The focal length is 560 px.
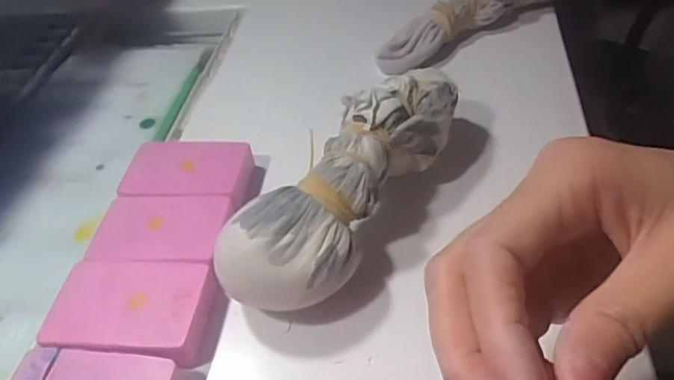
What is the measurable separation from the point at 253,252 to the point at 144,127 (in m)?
0.176

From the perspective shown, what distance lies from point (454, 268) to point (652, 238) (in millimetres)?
54

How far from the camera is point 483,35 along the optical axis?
1.329ft

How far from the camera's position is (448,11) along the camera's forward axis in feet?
1.280

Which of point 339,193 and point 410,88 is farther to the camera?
point 410,88

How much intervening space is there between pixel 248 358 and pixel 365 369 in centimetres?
5.2

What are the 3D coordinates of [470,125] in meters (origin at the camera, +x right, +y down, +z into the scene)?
(0.082, -0.040, 0.343)

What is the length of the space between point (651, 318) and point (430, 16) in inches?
11.53

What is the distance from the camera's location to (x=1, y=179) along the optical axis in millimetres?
346

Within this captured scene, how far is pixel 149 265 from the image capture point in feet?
0.886

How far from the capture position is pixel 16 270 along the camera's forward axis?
0.951ft

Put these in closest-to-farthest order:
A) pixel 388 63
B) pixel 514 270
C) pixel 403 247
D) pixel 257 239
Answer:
pixel 514 270 → pixel 257 239 → pixel 403 247 → pixel 388 63

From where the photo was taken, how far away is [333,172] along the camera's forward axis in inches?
10.11

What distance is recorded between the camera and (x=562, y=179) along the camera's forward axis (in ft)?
0.508

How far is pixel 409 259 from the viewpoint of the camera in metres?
0.277

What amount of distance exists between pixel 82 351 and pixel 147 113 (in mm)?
183

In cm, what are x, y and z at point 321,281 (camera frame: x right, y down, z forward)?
(-0.7, 3.9, 23.9)

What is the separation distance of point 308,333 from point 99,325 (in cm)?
9.3

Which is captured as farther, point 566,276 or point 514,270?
point 566,276

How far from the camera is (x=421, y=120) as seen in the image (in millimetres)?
284

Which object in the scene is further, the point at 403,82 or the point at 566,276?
the point at 403,82

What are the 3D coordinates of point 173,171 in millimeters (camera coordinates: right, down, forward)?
(-93, -10, 316)

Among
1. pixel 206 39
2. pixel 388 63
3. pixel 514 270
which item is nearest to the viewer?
pixel 514 270
